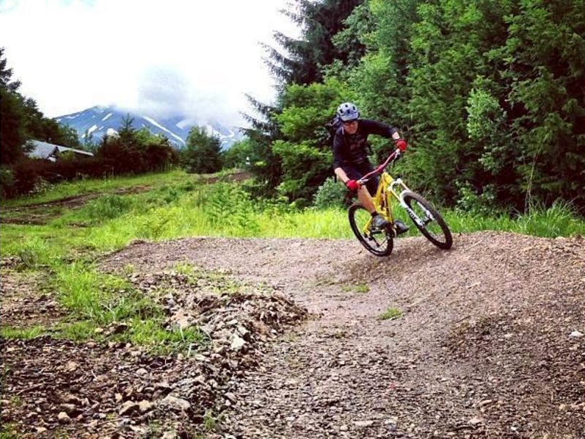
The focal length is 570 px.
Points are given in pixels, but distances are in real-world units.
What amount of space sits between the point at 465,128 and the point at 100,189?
13907 millimetres

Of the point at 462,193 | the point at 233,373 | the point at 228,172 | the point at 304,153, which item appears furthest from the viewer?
the point at 228,172

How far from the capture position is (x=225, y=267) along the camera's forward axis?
7.95 m

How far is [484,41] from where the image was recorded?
29.0ft

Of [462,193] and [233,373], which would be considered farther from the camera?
[462,193]

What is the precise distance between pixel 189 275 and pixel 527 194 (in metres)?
4.90

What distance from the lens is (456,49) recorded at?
9650 mm

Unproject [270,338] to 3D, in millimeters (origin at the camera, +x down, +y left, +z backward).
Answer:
(961, 177, -4605)

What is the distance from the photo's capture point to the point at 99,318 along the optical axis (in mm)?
4761

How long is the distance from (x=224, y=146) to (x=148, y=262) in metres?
29.1

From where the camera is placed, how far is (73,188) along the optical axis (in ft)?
58.8

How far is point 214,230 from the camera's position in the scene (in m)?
12.4

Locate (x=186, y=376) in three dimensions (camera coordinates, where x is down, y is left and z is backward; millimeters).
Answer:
(954, 648, -3478)

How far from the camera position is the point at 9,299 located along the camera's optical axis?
5.78m

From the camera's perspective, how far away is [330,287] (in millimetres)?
6750

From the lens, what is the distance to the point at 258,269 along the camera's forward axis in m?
7.95

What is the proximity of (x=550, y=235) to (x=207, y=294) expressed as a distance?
14.3 feet

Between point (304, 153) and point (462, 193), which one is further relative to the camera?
point (304, 153)

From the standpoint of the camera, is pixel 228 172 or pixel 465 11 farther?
pixel 228 172

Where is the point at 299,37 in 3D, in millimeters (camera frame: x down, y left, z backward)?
(-5817, -212, -18297)

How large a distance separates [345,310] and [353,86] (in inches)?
398

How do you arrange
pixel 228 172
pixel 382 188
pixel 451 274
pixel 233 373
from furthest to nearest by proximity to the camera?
pixel 228 172
pixel 382 188
pixel 451 274
pixel 233 373

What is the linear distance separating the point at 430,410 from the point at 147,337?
208 cm
